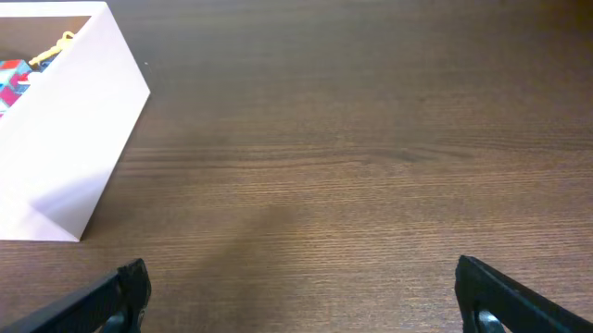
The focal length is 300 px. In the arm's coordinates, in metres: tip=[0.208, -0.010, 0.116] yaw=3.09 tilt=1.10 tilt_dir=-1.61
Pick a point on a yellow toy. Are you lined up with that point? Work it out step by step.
Yellow toy: at (33, 61)
Spot straight below the gripper: below the picture
Gap right in the picture ≈ -0.228 m
Gap up in the picture ≈ 0.197 m
Picture right, in the arm's axes = (cos(yaw), sin(yaw)) = (cos(3.09), sin(3.09)) = (-0.999, 0.052)
Picture up, in the arm's axes = (-sin(yaw), cos(yaw)) = (-0.052, -0.999)
Move = gap right * picture right + gap up * picture up = -0.228 * (-0.999, 0.052) + 0.197 * (-0.052, -0.999) = (0.218, -0.209) m
Goal = tip + move = (0.208, -0.010) + (0.218, -0.209) = (0.426, -0.219) m
Length of the move = sqrt(0.218^2 + (-0.209)^2) = 0.302 m
Lined up (within 0.02 m)? 0.302 >= 0.02, so no
